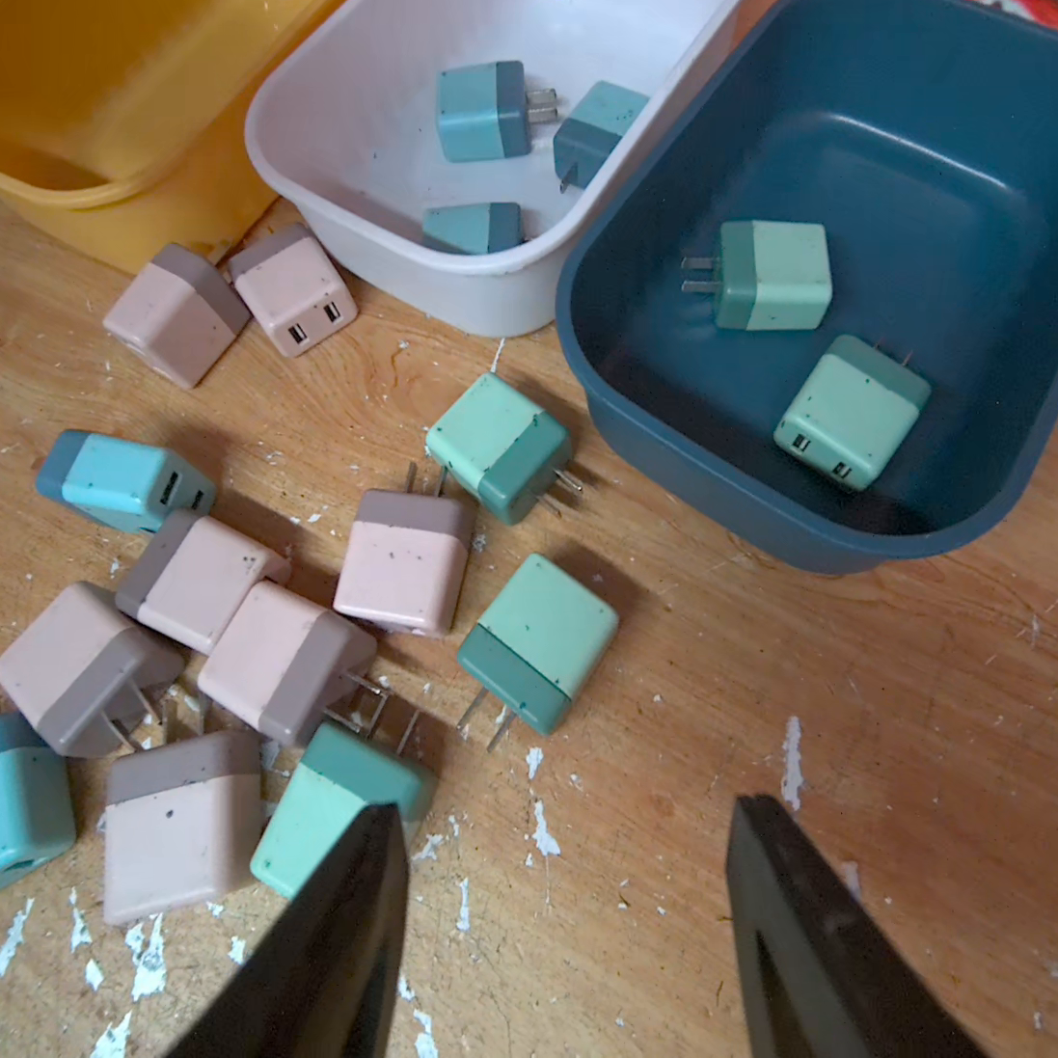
The physical width of the light blue plug @ <120, 481> comes out to 1.2 inches.
The mint green plug @ <853, 413> sits 9.8 inches from the camera.
From where the picture was taken, the light blue plug @ <120, 481> is about 9.5 inches away.
